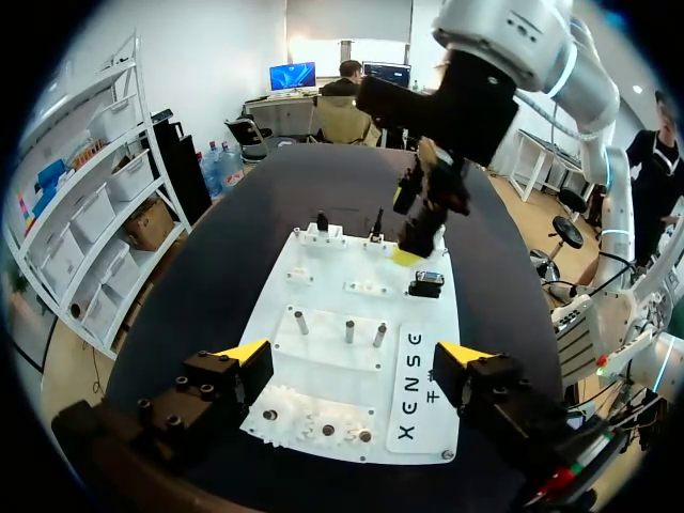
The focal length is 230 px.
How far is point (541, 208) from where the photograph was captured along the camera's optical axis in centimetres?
195.4

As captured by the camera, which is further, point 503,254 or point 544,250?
point 544,250

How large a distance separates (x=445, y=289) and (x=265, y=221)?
0.326 meters

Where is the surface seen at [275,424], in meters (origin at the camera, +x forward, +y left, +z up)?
(0.164, 0.074, -0.156)

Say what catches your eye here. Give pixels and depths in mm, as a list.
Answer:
- board (330, 288): 290 mm

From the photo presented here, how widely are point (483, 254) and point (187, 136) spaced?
6.247 feet

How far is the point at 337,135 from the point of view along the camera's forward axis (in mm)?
1680

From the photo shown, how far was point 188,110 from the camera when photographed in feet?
4.127

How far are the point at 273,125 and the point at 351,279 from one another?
10.476 ft

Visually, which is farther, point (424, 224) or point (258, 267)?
point (258, 267)

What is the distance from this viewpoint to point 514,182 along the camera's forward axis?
2.159 m

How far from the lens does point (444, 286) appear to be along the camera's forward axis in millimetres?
296

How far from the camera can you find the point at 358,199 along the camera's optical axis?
0.446 m

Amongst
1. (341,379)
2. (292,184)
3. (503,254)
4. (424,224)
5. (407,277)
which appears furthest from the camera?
(292,184)

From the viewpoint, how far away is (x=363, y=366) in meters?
0.218

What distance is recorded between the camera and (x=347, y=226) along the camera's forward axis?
385 mm

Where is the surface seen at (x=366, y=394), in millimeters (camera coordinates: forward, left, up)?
(198, -14, -134)

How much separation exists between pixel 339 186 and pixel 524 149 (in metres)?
2.877
